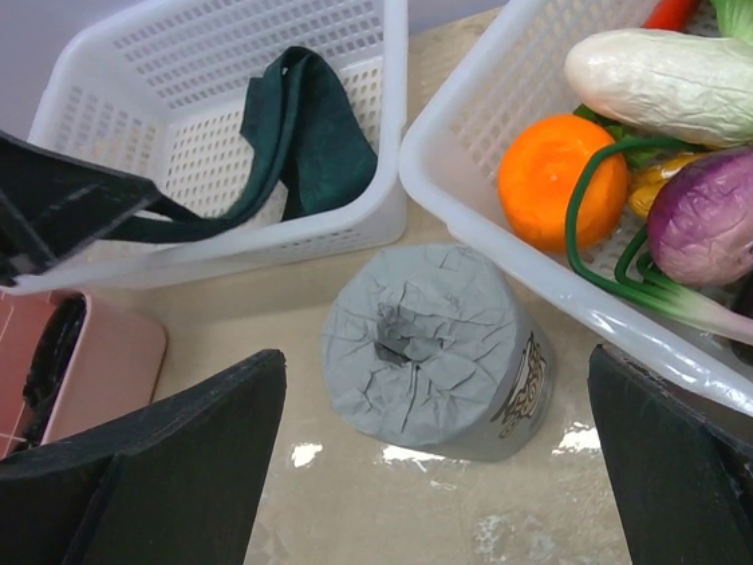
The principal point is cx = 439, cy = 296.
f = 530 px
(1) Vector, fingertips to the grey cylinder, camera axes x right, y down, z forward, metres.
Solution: [0.001, 0.013, 0.091]
